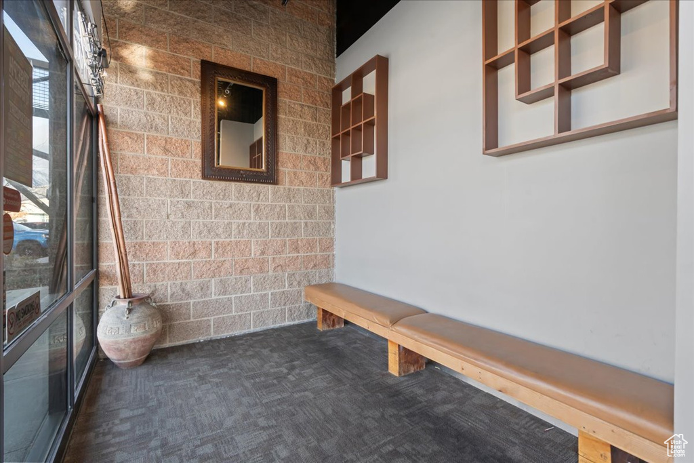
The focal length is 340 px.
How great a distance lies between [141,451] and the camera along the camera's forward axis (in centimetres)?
172

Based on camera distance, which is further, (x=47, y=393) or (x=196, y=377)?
(x=196, y=377)

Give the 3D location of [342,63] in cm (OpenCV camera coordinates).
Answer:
(-5, -201, 401)

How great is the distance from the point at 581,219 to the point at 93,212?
356cm

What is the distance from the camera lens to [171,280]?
3154 mm

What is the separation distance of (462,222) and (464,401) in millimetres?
1202

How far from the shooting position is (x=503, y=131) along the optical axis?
2.20 metres

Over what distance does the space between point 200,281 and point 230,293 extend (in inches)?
12.8

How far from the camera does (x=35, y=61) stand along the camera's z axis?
55.6 inches

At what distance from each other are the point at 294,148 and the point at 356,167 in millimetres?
777

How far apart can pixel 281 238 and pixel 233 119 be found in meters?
1.34

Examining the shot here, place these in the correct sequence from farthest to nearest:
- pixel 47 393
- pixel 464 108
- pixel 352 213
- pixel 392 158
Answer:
pixel 352 213 → pixel 392 158 → pixel 464 108 → pixel 47 393

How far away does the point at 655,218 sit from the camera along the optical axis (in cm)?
154

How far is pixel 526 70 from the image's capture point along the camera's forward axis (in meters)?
2.02

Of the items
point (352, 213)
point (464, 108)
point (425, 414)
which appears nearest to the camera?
point (425, 414)

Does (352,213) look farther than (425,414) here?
Yes

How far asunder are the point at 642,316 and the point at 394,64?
2710mm

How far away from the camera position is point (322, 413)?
6.71 feet

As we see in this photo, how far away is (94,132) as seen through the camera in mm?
2842

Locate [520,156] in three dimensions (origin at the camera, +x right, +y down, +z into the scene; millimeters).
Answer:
(1079, -469, 2088)

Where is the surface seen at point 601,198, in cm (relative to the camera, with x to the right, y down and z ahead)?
(131, -17, 172)

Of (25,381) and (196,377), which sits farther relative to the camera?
(196,377)

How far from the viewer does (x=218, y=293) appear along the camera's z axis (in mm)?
3385
